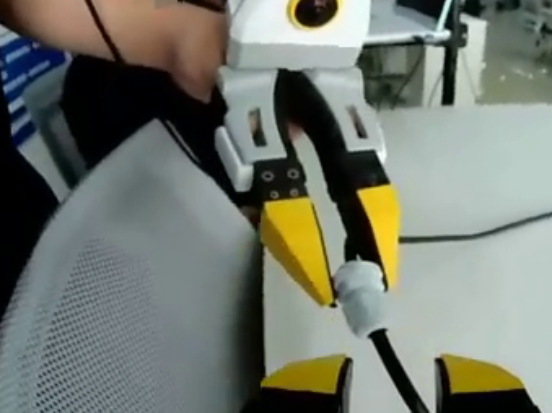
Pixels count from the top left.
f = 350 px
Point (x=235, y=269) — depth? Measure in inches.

14.1 inches

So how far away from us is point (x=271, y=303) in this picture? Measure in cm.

31.3 centimeters

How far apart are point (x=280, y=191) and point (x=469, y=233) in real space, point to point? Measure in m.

0.277 meters

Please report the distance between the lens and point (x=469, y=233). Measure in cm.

32.9 centimeters

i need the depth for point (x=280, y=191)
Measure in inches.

5.8 inches

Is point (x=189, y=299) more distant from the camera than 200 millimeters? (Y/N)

Y

